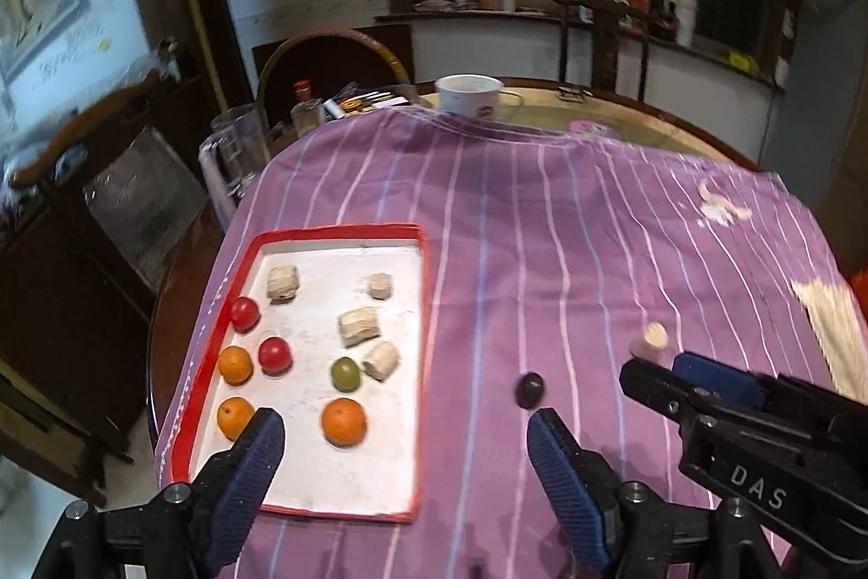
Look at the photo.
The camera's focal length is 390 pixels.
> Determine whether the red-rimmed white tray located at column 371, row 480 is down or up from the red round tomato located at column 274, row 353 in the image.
down
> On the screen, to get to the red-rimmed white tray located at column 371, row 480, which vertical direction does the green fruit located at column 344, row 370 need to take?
down
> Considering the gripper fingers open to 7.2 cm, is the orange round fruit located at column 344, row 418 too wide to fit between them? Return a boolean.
false
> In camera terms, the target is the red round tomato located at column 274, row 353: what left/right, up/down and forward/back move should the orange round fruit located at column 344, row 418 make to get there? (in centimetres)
left by 7.0 cm, up by 4.2 cm, forward by 4.9 cm
